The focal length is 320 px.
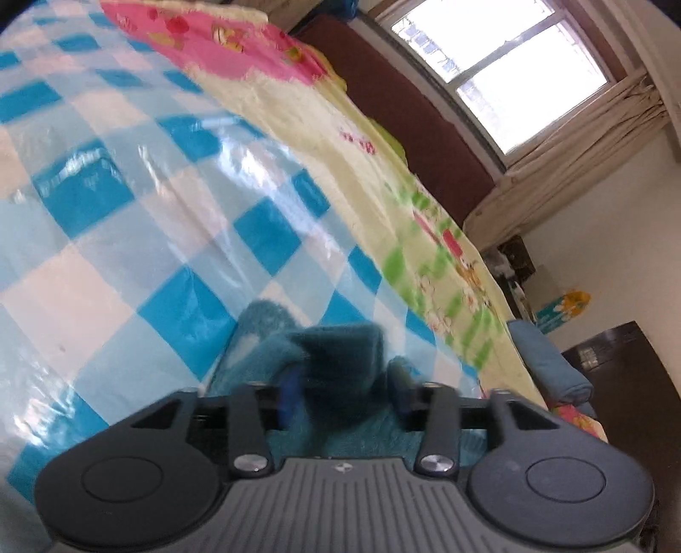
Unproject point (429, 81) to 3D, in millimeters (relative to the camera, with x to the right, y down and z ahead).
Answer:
(543, -1323, 1608)

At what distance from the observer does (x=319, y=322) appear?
262 mm

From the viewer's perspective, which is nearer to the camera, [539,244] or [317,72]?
[317,72]

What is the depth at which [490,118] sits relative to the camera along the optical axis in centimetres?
176.2

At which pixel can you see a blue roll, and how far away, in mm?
(549, 362), 807 mm

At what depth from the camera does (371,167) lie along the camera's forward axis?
0.67m

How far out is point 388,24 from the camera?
4.895ft

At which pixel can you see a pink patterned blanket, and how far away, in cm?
(238,47), 49.2 cm

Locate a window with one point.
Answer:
(511, 64)

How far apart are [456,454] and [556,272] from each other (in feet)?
7.36

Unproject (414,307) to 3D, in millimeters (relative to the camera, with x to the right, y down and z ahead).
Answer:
(101, 20, 437)

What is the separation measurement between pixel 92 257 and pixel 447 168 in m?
1.93

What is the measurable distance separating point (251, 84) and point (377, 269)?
1.200 feet

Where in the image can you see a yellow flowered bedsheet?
(430, 238)

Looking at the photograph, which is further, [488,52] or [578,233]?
[578,233]

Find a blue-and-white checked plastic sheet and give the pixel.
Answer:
(128, 238)

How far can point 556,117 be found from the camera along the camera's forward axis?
1605 mm

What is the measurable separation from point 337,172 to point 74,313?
39.5 centimetres

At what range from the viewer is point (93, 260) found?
12.6 centimetres

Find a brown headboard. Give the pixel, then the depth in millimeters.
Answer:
(417, 123), 1644 millimeters

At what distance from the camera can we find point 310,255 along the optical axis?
0.965 ft

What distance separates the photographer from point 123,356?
12.1 cm
